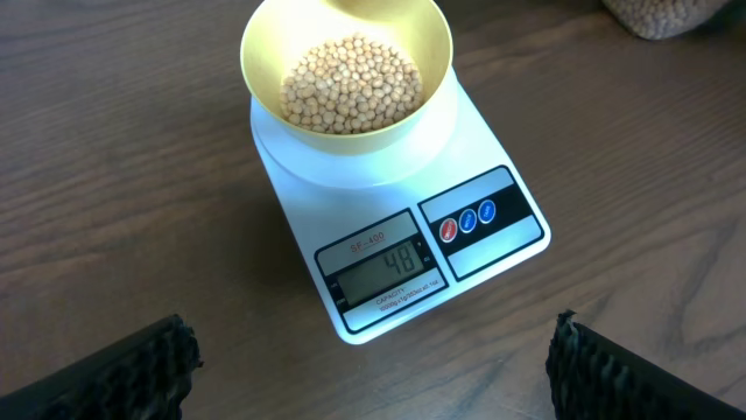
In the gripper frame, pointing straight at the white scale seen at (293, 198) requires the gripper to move down.
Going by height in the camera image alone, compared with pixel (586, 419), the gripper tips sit higher.
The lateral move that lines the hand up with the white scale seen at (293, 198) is 0.053 meters to the left.
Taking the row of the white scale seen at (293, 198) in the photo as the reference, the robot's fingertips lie below it.
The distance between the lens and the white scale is 0.243 meters.
